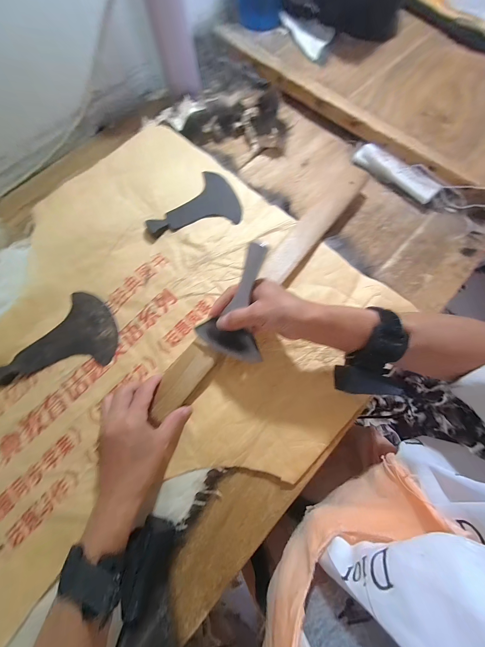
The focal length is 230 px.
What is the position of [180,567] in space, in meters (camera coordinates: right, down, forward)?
(-0.071, 0.277, 0.264)

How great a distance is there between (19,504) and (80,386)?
0.454ft

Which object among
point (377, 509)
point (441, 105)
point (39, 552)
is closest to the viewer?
point (377, 509)

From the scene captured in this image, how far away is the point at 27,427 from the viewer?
0.992 ft

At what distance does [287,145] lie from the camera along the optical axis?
45.2 cm

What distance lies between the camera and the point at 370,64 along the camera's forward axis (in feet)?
1.466

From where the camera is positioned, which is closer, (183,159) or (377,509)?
(377,509)

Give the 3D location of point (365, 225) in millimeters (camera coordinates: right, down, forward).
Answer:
(210, -168, 399)

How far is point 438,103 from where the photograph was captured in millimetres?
421

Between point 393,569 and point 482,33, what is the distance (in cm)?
88.8

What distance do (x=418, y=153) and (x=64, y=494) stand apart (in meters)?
0.710

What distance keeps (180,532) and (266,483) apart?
11.3 centimetres

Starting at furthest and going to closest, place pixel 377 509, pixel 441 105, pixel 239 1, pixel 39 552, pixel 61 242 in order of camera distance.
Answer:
pixel 239 1, pixel 441 105, pixel 61 242, pixel 39 552, pixel 377 509

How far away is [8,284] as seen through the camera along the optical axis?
0.352m

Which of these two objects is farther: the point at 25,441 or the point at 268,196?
the point at 268,196

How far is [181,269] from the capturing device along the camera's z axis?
36.6 cm

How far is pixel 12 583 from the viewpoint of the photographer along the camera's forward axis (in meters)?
0.253

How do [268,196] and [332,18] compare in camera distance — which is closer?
[268,196]

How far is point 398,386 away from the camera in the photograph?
0.260 m

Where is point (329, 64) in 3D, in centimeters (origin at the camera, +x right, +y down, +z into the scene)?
(16.9, -50.0, 45.0)

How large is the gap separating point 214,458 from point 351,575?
166 mm

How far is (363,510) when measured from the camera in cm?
22.0

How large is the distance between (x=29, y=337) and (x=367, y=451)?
0.531m
